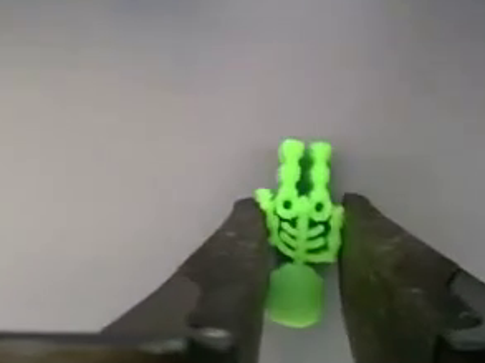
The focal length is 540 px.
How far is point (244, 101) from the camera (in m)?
0.116
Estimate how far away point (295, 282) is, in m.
0.103
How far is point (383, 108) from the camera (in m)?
0.111
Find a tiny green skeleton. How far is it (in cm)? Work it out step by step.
Pixel: (303, 217)
Edges: (292, 139), (311, 323)
Size in the image = √((311 − 292)² + (323 − 139)²) = 185 px
True size ≈ 3.6 cm
Depth = focal length × true size / size in the image = 540 × 3.6 / 185 = 10.5 cm
